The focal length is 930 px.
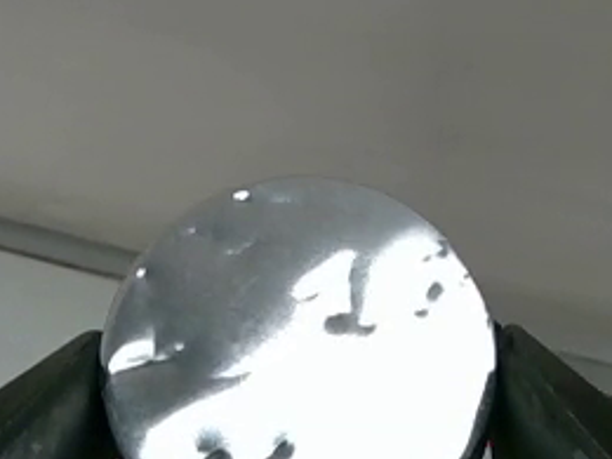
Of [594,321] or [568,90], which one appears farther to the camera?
[594,321]

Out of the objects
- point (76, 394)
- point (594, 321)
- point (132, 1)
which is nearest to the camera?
point (76, 394)

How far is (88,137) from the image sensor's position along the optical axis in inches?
21.04

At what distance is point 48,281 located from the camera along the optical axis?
0.633 meters

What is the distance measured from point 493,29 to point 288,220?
0.234m

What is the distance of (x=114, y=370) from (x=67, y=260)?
1.725 ft

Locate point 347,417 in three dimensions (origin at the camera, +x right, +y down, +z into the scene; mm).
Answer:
(6, 27, 132)

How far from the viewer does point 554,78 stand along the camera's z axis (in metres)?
0.363

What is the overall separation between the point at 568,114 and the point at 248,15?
5.51 inches

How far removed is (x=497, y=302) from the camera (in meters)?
0.535

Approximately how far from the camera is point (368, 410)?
13.3cm

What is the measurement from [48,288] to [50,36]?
0.220m

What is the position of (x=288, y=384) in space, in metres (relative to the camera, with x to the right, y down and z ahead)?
(-0.002, 0.022, 0.134)

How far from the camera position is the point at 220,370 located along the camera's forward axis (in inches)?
5.29

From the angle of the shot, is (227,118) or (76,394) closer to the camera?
(76,394)

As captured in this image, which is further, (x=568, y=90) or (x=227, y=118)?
(x=227, y=118)

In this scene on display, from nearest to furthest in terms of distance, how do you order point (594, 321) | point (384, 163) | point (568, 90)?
point (568, 90)
point (384, 163)
point (594, 321)

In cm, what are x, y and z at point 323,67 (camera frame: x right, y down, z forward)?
(0.8, -7.1, 40.8)

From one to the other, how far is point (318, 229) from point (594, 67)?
0.796ft

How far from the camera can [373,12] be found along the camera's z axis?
1.205 feet

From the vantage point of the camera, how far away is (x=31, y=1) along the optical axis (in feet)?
1.446

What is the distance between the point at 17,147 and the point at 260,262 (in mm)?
473

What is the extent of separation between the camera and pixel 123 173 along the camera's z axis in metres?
0.555
